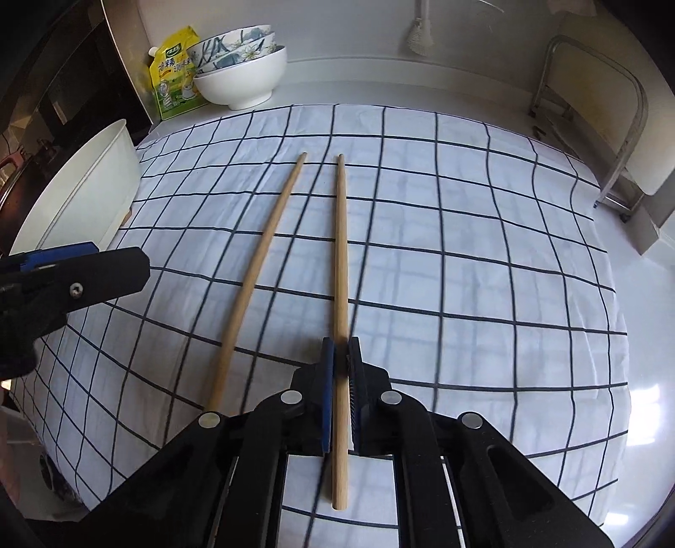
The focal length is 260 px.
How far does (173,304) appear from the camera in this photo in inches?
5.84

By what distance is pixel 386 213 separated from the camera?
0.551 feet

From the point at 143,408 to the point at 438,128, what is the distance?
12.08 inches

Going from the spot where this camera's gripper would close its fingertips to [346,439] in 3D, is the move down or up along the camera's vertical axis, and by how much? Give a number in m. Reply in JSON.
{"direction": "down", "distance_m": 0.035}

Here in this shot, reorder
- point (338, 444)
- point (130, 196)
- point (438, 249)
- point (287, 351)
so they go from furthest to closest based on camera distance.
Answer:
point (130, 196) > point (438, 249) > point (287, 351) > point (338, 444)

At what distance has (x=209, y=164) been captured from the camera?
0.22 m

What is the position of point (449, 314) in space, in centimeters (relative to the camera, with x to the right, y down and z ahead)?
(6.1, 1.5, 13.3)

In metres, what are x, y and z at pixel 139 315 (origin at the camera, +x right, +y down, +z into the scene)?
(-0.144, 0.020, 0.146)

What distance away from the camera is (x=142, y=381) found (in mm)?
125

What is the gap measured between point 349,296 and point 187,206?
0.544 feet

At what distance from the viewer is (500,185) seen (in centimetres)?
17.6

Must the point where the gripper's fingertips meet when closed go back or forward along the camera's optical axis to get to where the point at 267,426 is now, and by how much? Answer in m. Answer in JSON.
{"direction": "back", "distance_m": 0.067}

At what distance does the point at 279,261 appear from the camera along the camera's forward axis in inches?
6.18

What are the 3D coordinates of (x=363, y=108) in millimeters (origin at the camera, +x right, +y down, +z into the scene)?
(22, -164, 196)

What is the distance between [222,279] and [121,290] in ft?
0.26

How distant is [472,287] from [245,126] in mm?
264

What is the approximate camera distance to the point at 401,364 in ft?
0.41

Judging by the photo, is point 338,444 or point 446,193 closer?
point 338,444

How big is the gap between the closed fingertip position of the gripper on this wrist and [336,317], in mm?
22

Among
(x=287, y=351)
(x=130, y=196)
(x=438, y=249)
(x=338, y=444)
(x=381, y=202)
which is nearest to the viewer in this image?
(x=338, y=444)

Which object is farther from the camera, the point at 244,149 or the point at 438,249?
the point at 244,149

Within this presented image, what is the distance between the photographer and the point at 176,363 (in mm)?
131

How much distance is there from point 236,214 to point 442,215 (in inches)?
5.87

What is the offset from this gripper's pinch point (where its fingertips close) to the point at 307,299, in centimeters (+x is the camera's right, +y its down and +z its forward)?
(-1.9, -3.0, 1.5)

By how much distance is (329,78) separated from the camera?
0.31m

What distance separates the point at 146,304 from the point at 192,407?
0.09 m

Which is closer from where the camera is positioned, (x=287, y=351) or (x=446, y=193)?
(x=287, y=351)
